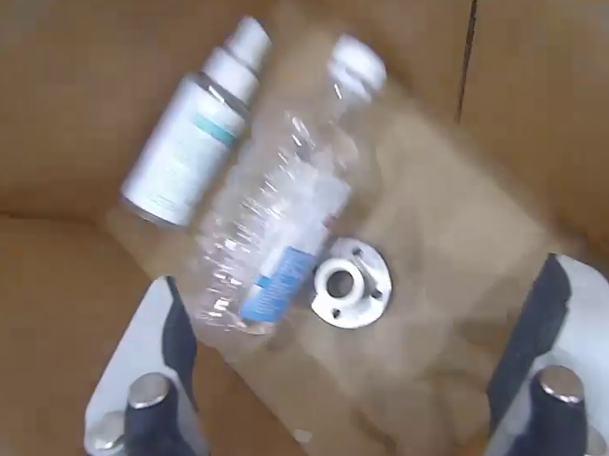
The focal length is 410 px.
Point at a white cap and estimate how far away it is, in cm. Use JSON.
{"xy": [355, 65], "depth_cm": 18.3}
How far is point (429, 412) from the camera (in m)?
0.25
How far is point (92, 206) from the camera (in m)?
0.27
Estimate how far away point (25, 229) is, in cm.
22.7
